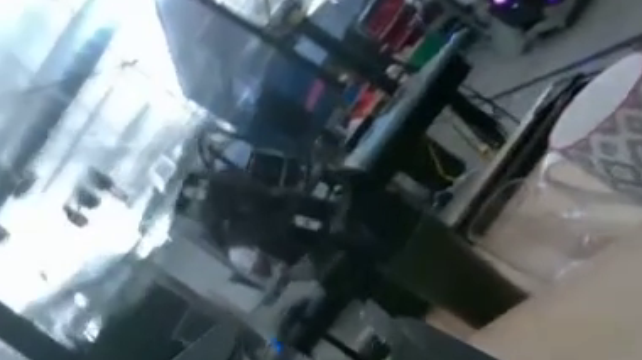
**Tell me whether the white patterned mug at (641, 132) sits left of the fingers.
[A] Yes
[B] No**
[B] No

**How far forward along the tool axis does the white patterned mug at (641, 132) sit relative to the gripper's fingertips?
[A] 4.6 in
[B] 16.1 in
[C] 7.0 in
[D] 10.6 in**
[D] 10.6 in

